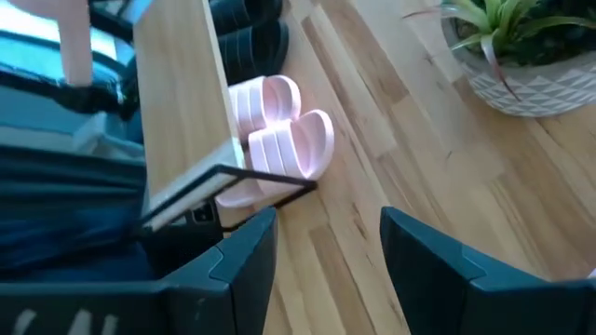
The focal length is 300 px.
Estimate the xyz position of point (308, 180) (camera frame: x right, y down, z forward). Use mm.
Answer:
(7, 19, 434)

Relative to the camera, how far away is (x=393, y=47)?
0.41m

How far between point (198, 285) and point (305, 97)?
453mm

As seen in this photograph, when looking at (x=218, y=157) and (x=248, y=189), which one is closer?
(x=218, y=157)

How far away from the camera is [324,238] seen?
43.4 cm

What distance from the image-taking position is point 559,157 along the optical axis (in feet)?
0.94

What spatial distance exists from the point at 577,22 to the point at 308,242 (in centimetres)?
37.0

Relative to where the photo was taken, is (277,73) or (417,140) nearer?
(417,140)

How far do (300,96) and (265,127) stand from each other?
8.1 centimetres

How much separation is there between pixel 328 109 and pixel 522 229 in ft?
0.94

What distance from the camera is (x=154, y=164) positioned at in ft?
1.49

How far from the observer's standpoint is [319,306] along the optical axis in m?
0.42

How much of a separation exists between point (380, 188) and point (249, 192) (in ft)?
0.73

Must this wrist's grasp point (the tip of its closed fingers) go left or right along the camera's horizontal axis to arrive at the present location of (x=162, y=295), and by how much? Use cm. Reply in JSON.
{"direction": "left", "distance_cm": 2.7}

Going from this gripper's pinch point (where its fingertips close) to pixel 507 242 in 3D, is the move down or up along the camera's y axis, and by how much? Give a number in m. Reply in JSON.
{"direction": "down", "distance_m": 0.057}

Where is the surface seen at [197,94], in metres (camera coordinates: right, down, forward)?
(-0.142, -0.099, 0.404)

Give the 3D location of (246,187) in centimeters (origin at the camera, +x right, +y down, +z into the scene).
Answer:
(-9.7, 3.3, 50.9)

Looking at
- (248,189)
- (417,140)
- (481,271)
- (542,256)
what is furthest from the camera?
(248,189)

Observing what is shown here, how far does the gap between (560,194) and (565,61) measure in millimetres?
149

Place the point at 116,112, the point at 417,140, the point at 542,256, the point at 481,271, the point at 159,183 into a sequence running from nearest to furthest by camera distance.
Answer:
the point at 481,271, the point at 542,256, the point at 417,140, the point at 159,183, the point at 116,112

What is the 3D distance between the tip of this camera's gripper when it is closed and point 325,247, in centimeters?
33.6

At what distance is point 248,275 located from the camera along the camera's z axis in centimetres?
6.9

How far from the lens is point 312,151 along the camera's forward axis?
44.1 centimetres

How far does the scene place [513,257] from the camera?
0.982ft

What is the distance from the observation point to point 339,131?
442mm

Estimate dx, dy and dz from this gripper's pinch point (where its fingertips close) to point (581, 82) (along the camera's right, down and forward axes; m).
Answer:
(0.192, -0.081, 0.109)
